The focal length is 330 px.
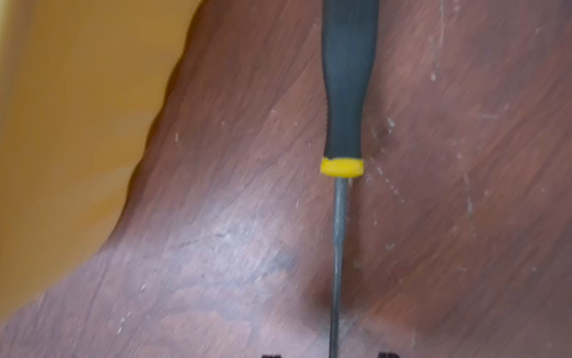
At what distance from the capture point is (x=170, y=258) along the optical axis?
0.119m

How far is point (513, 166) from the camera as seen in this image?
0.290ft

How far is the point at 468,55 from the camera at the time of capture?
86mm

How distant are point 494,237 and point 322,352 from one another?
68 mm

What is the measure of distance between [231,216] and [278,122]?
3.3cm

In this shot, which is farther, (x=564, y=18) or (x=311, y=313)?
(x=311, y=313)

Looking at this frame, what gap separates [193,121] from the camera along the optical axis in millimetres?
108

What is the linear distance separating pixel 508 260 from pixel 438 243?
0.022m

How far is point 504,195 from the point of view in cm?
9.0

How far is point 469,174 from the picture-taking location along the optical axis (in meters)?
0.092

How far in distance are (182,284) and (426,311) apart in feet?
0.274

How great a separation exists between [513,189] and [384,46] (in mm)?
55

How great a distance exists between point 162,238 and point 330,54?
0.258 ft

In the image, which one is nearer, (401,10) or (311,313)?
(401,10)

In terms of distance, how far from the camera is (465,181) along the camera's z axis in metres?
0.092

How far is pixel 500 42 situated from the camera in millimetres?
84

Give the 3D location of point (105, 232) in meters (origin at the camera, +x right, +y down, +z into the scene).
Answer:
(-0.055, 0.016, 0.112)

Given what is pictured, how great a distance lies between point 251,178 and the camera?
0.107 m

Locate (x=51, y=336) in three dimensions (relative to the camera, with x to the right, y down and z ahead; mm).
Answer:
(-87, 56, 137)

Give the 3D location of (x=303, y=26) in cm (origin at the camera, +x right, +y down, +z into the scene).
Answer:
(0.6, -4.0, 9.5)

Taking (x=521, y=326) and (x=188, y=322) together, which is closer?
(x=521, y=326)
